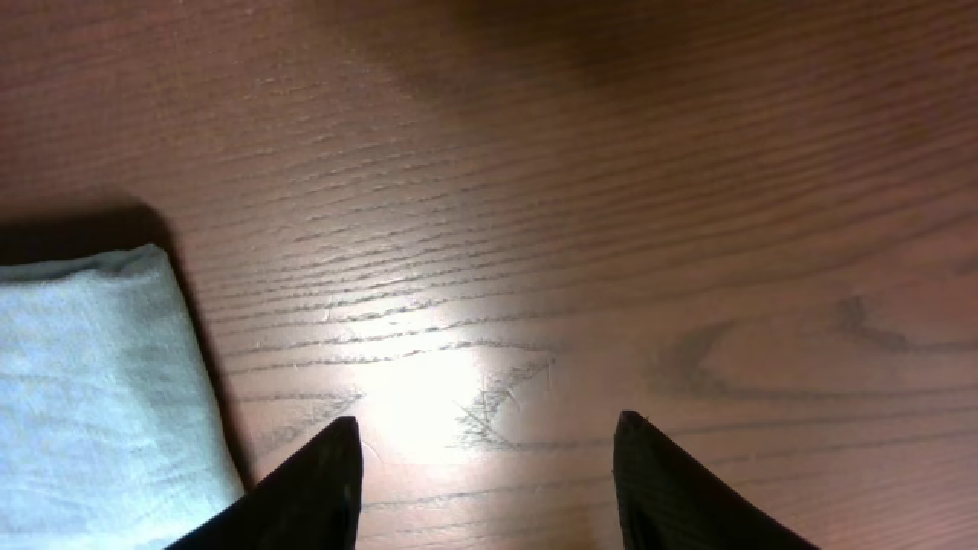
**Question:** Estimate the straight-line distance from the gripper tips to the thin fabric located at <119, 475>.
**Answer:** 17.4 centimeters

